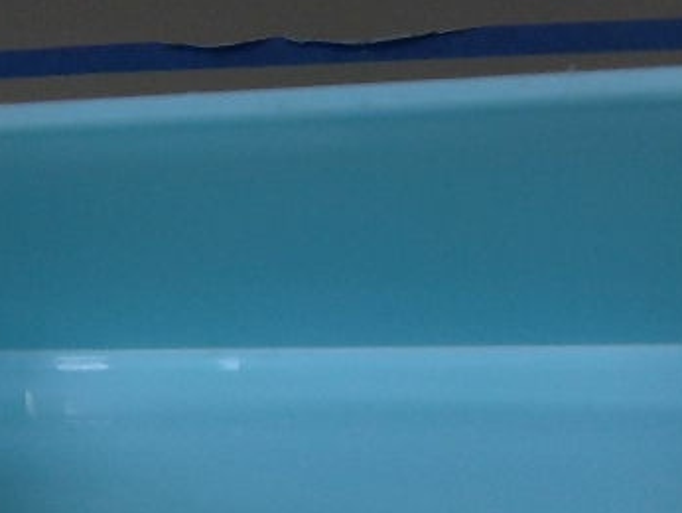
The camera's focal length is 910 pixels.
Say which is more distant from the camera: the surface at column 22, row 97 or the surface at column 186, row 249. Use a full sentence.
Between the surface at column 22, row 97 and the surface at column 186, row 249, the more distant from the lens is the surface at column 22, row 97.
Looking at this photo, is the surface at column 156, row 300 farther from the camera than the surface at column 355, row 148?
yep
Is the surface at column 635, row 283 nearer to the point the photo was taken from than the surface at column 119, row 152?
nope
